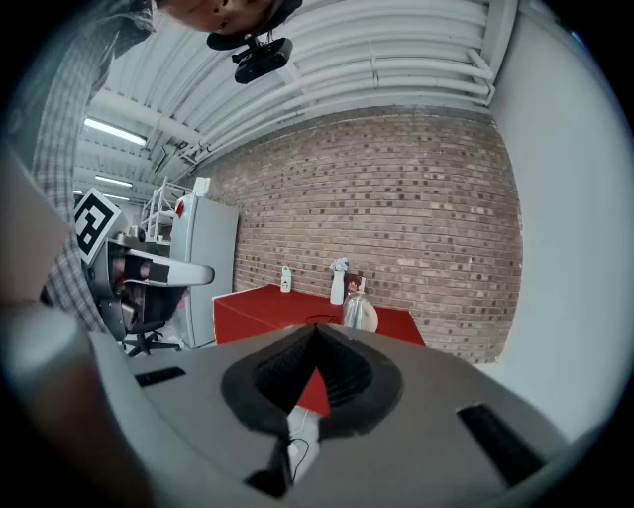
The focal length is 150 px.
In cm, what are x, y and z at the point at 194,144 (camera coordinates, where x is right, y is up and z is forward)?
(-213.3, 188.1, 182.7)

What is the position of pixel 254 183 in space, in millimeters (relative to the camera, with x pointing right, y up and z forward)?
(-707, 777, 1523)

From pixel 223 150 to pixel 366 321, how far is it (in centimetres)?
274.2

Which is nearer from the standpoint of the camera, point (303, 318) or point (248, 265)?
point (303, 318)

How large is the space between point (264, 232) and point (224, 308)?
0.85m

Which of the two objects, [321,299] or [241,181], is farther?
[241,181]

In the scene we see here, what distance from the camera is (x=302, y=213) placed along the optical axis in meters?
1.26

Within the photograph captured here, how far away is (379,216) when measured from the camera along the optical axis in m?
1.01

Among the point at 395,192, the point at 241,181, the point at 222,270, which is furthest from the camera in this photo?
the point at 241,181

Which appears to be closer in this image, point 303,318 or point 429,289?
point 303,318

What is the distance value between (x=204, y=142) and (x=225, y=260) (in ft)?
5.42

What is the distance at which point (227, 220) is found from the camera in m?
1.40

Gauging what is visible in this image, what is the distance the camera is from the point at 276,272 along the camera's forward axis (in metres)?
1.35

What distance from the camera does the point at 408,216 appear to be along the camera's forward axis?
933 mm

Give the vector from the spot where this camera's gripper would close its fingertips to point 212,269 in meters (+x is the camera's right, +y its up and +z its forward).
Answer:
(-0.130, 0.031, 0.066)

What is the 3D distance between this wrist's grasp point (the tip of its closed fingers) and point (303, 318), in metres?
0.69

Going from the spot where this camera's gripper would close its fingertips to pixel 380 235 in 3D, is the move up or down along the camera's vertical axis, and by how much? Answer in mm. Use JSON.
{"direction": "up", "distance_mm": 171}

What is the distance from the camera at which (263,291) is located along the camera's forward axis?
112.6 cm

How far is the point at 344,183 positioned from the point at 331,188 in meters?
0.11

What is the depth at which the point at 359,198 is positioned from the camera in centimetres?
107.5

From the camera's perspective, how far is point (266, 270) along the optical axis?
4.599 feet

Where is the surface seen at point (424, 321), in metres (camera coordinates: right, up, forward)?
(0.751, -0.487, 0.860)

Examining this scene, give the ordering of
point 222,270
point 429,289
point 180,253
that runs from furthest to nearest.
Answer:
point 222,270 → point 180,253 → point 429,289

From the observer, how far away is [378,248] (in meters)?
1.01

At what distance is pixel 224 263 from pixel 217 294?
12.97 inches

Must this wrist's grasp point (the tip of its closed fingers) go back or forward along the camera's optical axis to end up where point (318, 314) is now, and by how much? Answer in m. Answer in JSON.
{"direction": "forward", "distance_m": 0.708}

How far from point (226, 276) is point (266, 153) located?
1.44 m
